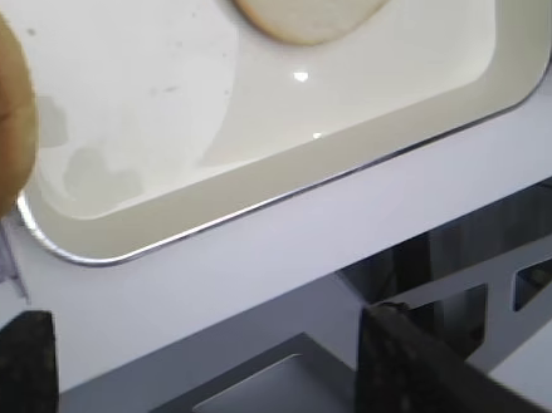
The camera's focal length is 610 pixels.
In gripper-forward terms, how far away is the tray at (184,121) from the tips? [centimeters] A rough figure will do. 14 centimeters
